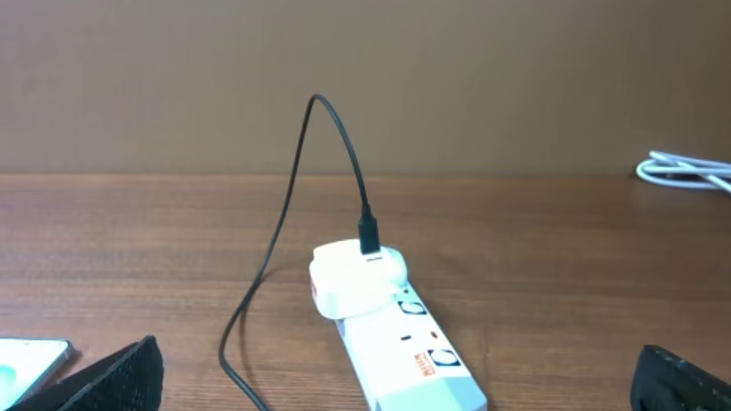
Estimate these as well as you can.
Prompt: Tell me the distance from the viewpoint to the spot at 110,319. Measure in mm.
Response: 402 mm

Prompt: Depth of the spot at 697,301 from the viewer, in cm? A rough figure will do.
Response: 39 cm

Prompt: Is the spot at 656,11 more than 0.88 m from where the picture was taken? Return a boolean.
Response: false

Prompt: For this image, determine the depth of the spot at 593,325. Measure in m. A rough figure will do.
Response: 0.37 m

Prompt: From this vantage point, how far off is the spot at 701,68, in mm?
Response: 553 mm

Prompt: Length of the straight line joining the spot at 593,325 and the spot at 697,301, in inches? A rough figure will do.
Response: 4 in

